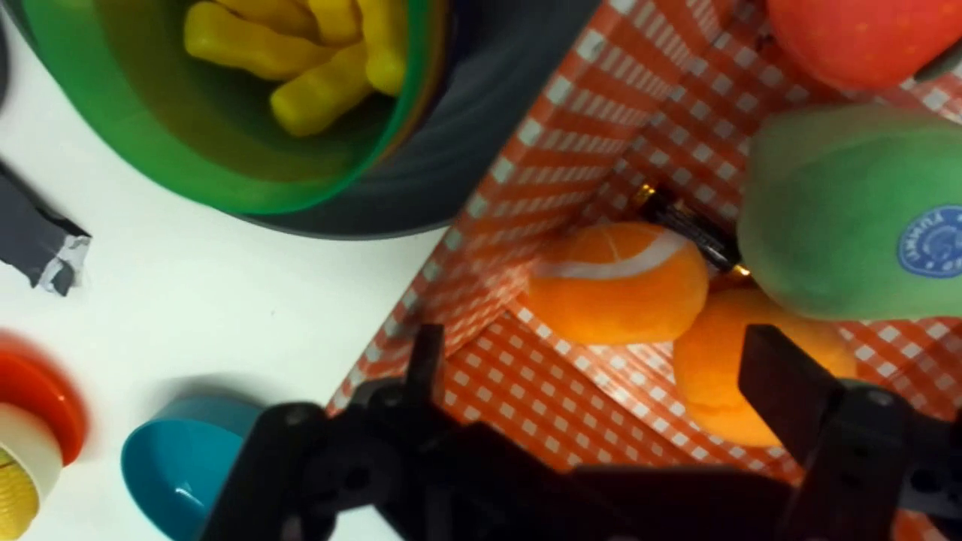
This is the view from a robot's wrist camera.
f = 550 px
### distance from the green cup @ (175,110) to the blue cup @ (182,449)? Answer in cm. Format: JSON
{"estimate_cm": 26.6}

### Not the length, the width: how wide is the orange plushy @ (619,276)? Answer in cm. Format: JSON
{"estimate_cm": 4.0}

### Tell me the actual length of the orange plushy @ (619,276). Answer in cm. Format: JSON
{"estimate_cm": 5.9}

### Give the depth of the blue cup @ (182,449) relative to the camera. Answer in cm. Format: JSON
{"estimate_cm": 32.7}

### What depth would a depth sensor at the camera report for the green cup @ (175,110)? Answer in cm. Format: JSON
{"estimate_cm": 13.0}

